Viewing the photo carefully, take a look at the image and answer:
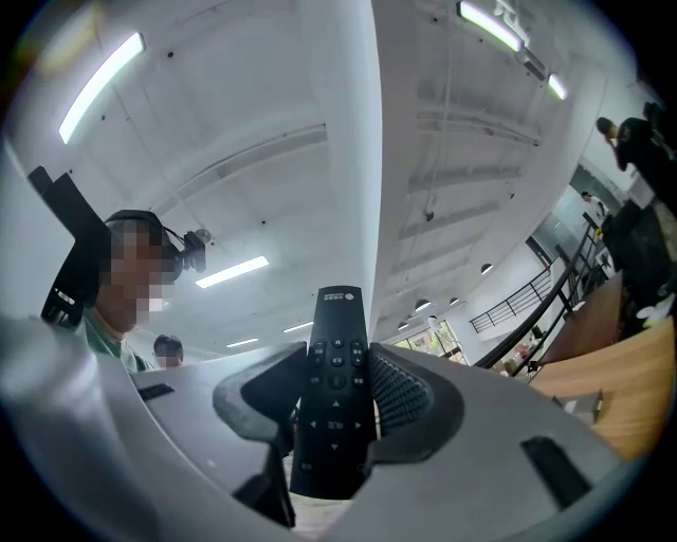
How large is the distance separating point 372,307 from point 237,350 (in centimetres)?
571.1

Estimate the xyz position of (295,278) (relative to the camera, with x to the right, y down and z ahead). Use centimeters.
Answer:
(-115.5, 30.0, 397.0)

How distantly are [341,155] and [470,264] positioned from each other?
24.479 feet

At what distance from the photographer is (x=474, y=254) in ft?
18.632

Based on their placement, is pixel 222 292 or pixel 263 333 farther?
pixel 263 333

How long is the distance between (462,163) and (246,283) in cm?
547.2

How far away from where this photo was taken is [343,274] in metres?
4.460

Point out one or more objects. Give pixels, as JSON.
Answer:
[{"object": "remote control", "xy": [333, 372]}]

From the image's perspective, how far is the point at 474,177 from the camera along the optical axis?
2672 millimetres

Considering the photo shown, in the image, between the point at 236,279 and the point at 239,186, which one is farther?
the point at 236,279

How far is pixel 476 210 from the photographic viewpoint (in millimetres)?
3899

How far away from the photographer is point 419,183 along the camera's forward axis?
2.646 m

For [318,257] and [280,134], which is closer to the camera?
[280,134]

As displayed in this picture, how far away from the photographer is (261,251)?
2.906 meters

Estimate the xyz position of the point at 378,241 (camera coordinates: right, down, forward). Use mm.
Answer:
(312, -212, 1309)

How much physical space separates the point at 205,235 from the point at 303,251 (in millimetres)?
1991

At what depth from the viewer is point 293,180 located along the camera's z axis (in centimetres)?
202.9

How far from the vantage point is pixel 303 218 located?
2634mm
